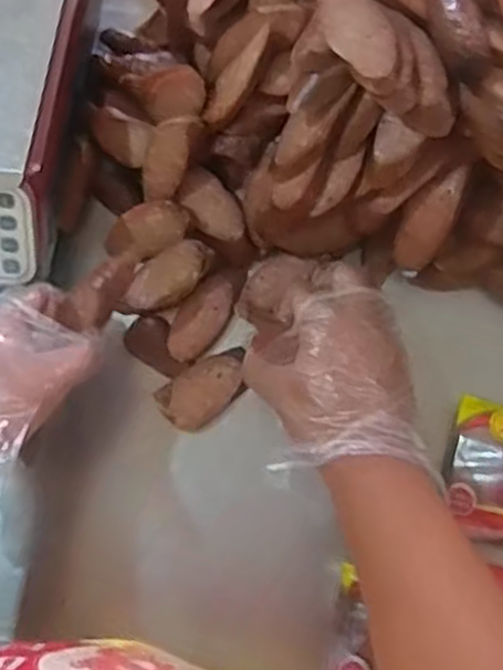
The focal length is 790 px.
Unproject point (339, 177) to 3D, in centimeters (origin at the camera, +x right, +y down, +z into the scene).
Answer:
(6.6, -11.8, 57.5)

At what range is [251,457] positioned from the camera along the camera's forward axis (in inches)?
24.67

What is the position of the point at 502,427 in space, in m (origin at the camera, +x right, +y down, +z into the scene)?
(0.185, 0.067, 0.577)

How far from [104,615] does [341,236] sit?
0.419 meters

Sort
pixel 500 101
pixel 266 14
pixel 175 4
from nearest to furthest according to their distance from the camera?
pixel 500 101 → pixel 266 14 → pixel 175 4

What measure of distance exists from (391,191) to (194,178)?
6.68 inches

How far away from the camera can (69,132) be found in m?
0.657

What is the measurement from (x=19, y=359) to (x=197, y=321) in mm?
148

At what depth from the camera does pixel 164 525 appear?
631mm

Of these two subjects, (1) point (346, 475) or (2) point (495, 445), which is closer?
(1) point (346, 475)

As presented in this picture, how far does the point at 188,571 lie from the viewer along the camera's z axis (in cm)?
62.4

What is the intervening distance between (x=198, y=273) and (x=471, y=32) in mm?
282

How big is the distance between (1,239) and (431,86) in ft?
1.135

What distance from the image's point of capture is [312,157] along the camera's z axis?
22.61 inches

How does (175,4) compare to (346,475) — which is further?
(175,4)

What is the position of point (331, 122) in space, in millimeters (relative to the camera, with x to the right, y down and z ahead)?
(59, -156, 563)

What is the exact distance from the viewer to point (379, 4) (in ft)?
1.739

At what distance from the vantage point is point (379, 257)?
25.50 inches

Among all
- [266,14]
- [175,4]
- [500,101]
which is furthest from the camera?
[175,4]

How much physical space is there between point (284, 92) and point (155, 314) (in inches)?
8.29

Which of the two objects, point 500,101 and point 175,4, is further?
point 175,4

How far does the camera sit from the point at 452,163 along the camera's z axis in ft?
1.808

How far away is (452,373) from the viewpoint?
65.0 cm
